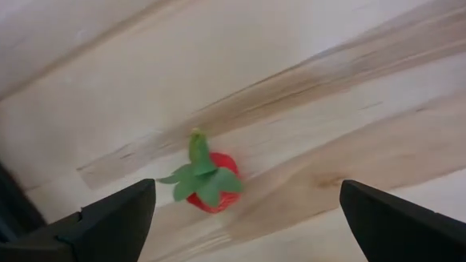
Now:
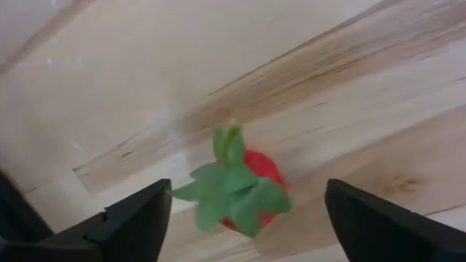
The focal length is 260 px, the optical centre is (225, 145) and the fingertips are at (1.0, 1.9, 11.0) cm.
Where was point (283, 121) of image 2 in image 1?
[247, 133]
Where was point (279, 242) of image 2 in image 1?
[245, 228]
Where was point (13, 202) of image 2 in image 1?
[16, 198]
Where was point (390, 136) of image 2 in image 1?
[325, 145]
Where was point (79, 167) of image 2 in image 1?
[82, 166]
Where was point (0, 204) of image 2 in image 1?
[4, 200]
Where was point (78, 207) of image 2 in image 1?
[77, 201]
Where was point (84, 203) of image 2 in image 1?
[84, 197]
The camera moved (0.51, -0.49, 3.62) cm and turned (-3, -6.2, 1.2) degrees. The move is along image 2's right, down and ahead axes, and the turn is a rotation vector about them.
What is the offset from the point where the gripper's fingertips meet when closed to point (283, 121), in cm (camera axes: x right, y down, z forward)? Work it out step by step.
In image 1: (247, 133)
Lens distortion: small
Without the rotation = (247, 133) rotated by (3, 6.2, -1.2) degrees = (275, 118)
Shift in x = 275 - 283 = -8 px, too small to triangulate
Estimated depth ≈ 10.4 cm
Right of the camera = (x - centre x) × depth / focal length = (283 - 225) × 10.4 / 260 = 2.3 cm
Down from the camera = (y - centre y) × depth / focal length = (121 - 145) × 10.4 / 260 = -1.0 cm
Offset = (right, down, depth) - fingertips = (2.3, -1.0, 10.4) - (1.0, 1.9, 11.0) = (1.3, -2.9, -0.6) cm
Between the fingers? no
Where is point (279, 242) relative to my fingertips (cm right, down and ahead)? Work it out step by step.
In image 1: (245, 228)
Lens distortion: small
Without the rotation = (245, 228) rotated by (3, 6.2, -1.2) degrees = (275, 214)
Shift in y = 214 - 242 = -28 px
Pixels from centre = 214 - 145 = 69 px
Depth = (focal length × move down - pixels from centre × move ahead) / shift = (260 × (-0.49) - 69 × 3.62) / (-28) = (-127.4 - 249.78) / (-28) = -377.18 / (-28) = 13.5 cm
Right of the camera = (x - centre x) × depth / focal length = (279 - 225) × 13.5 / 260 = 2.8 cm
Down from the camera = (y - centre y) × depth / focal length = (242 - 145) × 13.5 / 260 = 5.0 cm
Offset = (right, down, depth) - fingertips = (2.8, 5.0, 13.5) - (1.0, 1.9, 11.0) = (1.8, 3.1, 2.5) cm
Between the fingers? no
